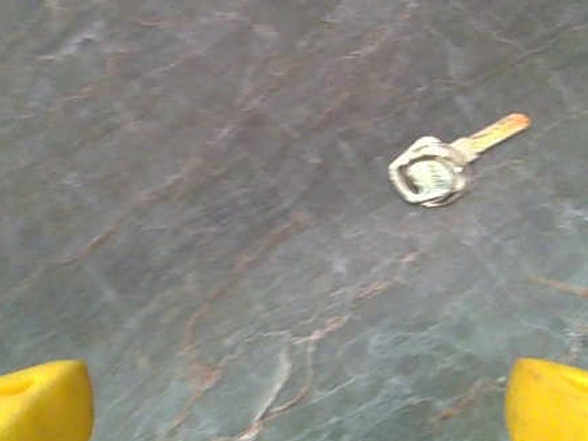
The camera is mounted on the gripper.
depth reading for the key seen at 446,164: 0.190 meters
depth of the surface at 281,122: 0.210 meters
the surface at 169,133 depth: 0.220 meters
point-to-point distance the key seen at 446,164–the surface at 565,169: 0.041 meters
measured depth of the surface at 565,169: 0.182 meters
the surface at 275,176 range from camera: 0.205 meters
